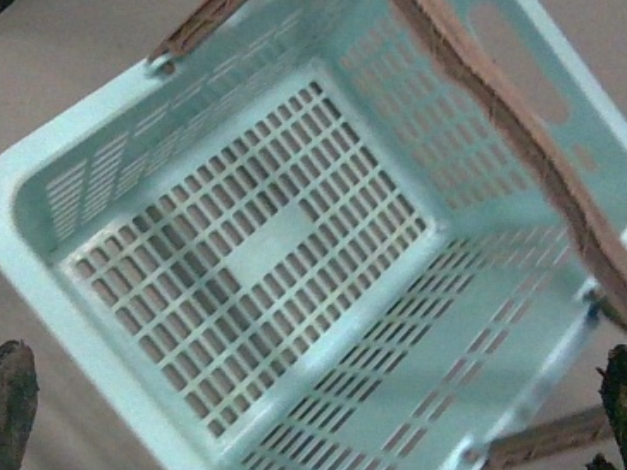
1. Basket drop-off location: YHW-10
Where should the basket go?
The basket should go to YHW-10.
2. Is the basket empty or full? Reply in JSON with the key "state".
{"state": "empty"}
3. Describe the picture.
A light teal plastic basket with slotted sides and brown handles is seen from above on a greyish-brown surface, with dark gripper tips at the left and right edges.
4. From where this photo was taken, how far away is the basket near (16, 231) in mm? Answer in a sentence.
It's about 301 mm away.
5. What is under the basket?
A plain greyish-brown surface is under the basket.
